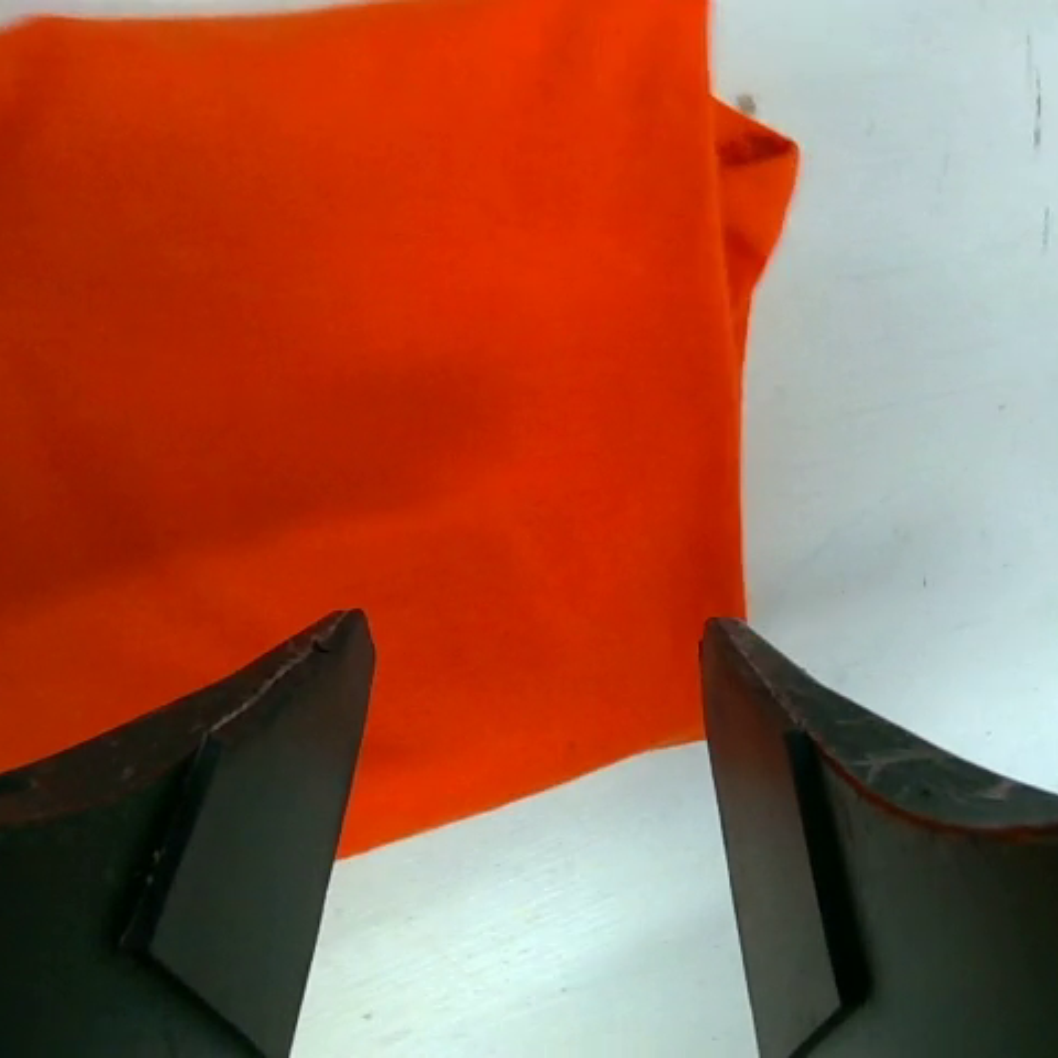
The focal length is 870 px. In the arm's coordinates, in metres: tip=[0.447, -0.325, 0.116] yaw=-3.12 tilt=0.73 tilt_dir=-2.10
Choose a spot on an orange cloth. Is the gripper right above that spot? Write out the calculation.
Orange cloth: at (283, 318)
Going straight down, the gripper lands at: (410, 522)
Offset right in the image ≈ -0.027 m
Offset up in the image ≈ 0.051 m
Image right, in the arm's axes = (cos(yaw), sin(yaw)) = (cos(-3.12), sin(-3.12)) = (-1.000, -0.022)
Image up, in the arm's axes = (-sin(yaw), cos(yaw)) = (0.022, -1.000)
Move = offset right × image right + offset up × image up = -0.027 × (-1.000, -0.022) + 0.051 × (0.022, -1.000) = (0.028, -0.050) m
Goal = tip + move = (0.447, -0.325) + (0.028, -0.050) = (0.475, -0.375) m
Length of the move = √(0.028² + (-0.050)²) = 0.057 m
Lined up (within 0.02 m)? 0.057 ≥ 0.02, so no
